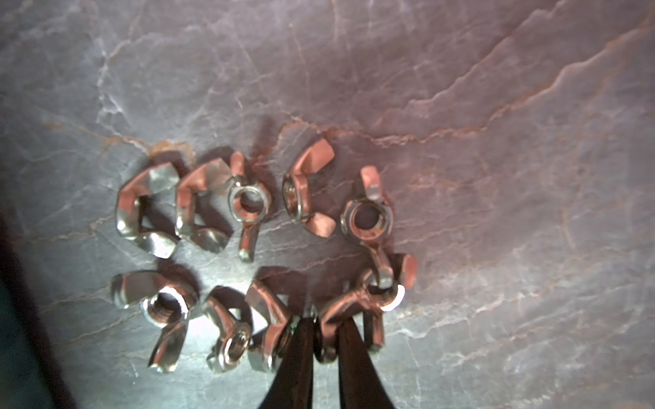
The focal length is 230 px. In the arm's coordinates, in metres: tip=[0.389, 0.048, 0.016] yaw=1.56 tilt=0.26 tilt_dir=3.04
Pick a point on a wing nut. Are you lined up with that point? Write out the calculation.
Wing nut: at (340, 307)
Where the gripper would land: (325, 332)
Offset right in the picture ≈ 0.006 m
Offset up in the picture ≈ 0.012 m
Picture right, in the arm's axes = (cos(yaw), sin(yaw)) = (cos(1.56), sin(1.56)) = (0.011, 1.000)
Picture up, in the arm's axes = (-sin(yaw), cos(yaw)) = (-1.000, 0.011)
Move = offset right · picture right + offset up · picture up = 0.006 · (0.011, 1.000) + 0.012 · (-1.000, 0.011) = (-0.012, 0.006) m
New position = tip + move = (0.389, 0.048) + (-0.012, 0.006) = (0.377, 0.054) m
Length of the move = √((-0.012)² + 0.006²) = 0.013 m
Lined up (within 0.02 m)? 0.013 < 0.02, so yes
